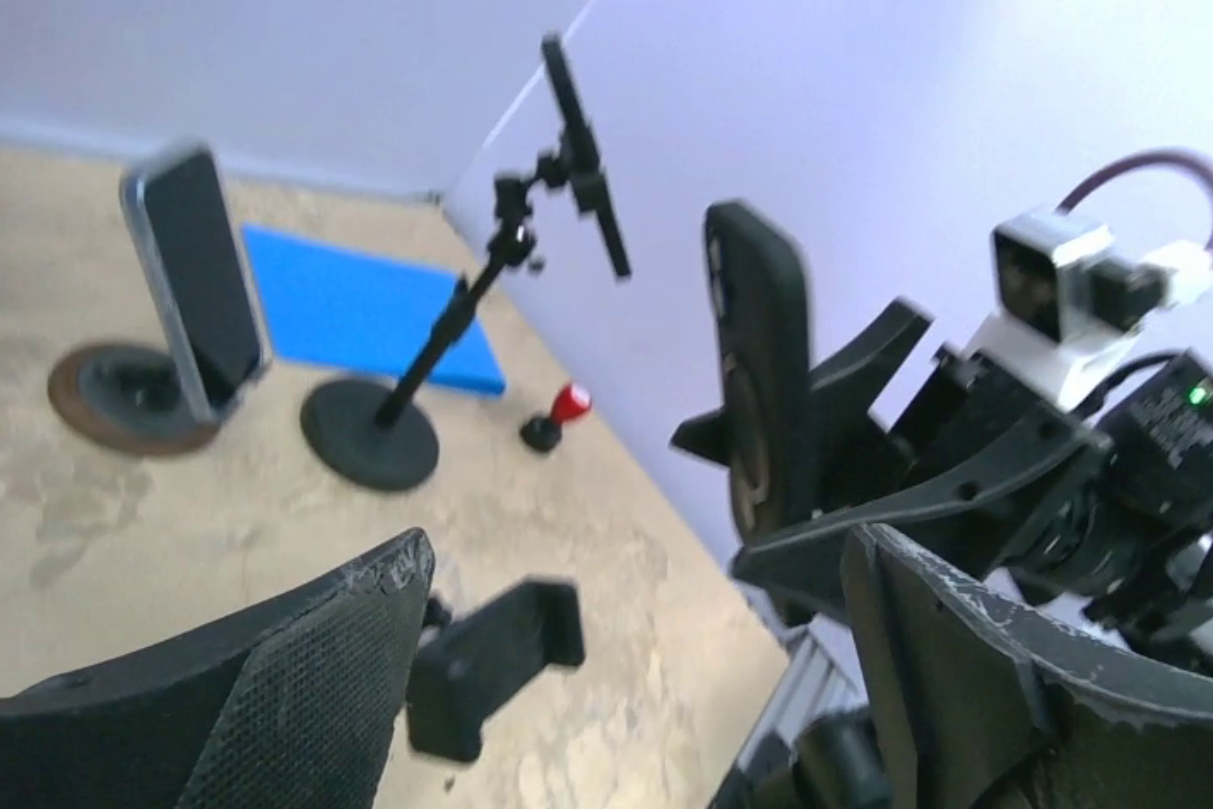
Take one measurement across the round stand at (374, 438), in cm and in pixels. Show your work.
Physical span ~ 10.8 cm
Edge pixels: (308, 395), (430, 474)
Span in the image = sqrt((430 - 308)**2 + (474 - 395)**2) = 145 px
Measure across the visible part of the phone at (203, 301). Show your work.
Physical span ~ 15.1 cm
Edge pixels: (160, 155), (234, 406)
Span in the image = sqrt((234 - 160)**2 + (406 - 155)**2) = 262 px
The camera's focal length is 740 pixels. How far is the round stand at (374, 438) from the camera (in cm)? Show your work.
Distance = focal length * physical span / span in the image = 740 * 10.8 / 145 = 55.1 cm
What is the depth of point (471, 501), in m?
0.630
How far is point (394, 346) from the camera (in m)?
0.672
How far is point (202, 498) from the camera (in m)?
0.457
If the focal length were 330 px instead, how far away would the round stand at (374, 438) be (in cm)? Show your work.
Distance = focal length * physical span / span in the image = 330 * 10.8 / 145 = 24.6 cm
